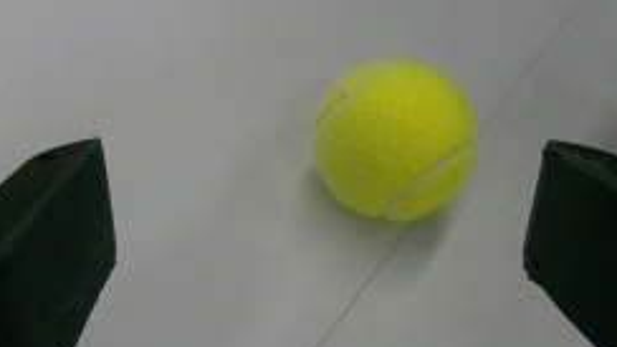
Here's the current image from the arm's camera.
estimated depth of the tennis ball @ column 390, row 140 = 8.0 in
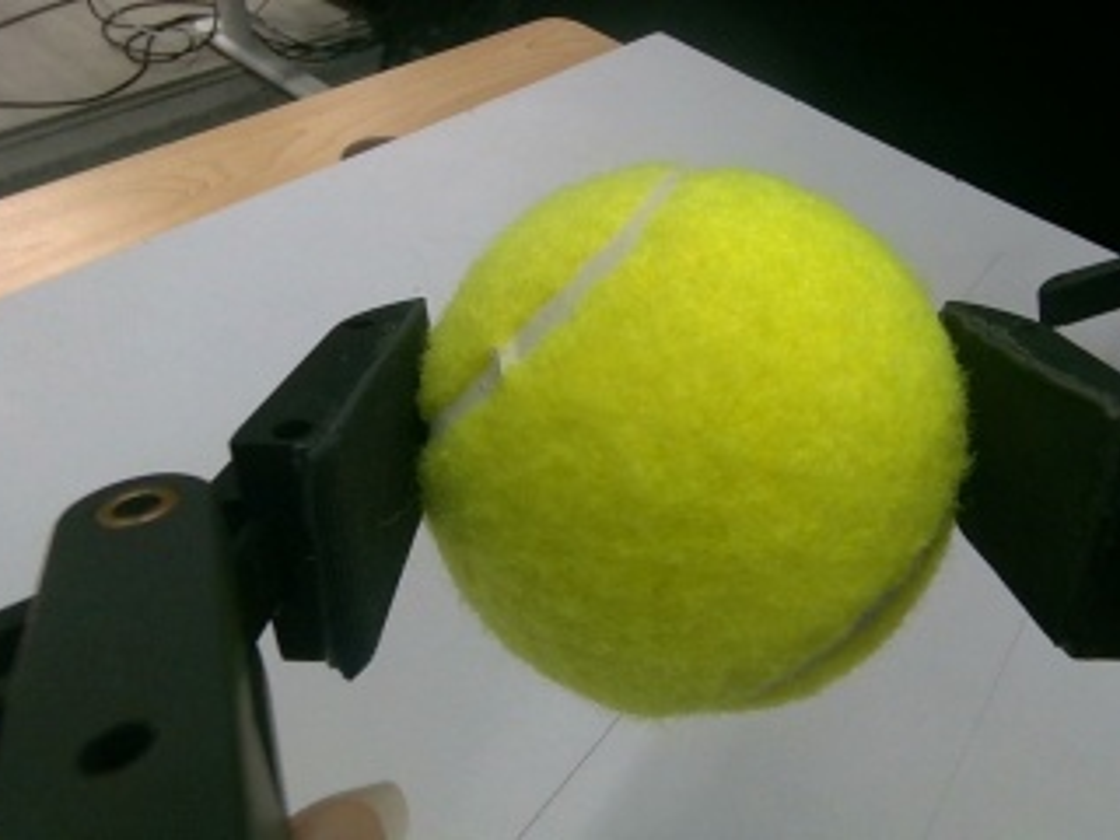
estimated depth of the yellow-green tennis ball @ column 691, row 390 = 3.1 in
